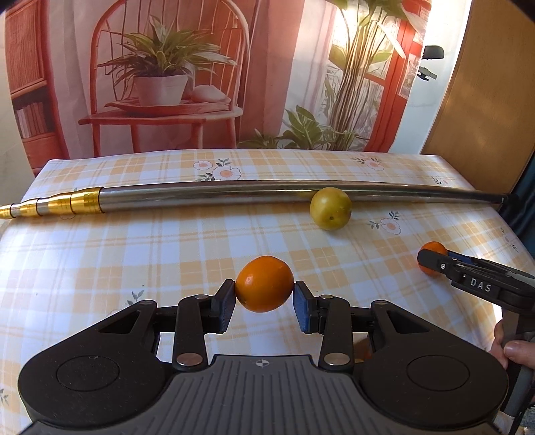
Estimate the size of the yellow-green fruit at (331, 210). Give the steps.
Real span: about 4.6 cm
Edges: (331, 187), (331, 230)
Apparent span = 230 - 187 = 43 px
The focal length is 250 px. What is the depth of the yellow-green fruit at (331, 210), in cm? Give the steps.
Distance from the camera = focal length * real span / apparent span = 250 * 4.6 / 43 = 26.7 cm
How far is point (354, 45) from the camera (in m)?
0.496
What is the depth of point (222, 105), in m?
0.595
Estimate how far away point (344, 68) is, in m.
0.547
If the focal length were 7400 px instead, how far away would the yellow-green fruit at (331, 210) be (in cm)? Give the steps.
Distance from the camera = focal length * real span / apparent span = 7400 * 4.6 / 43 = 791.6 cm
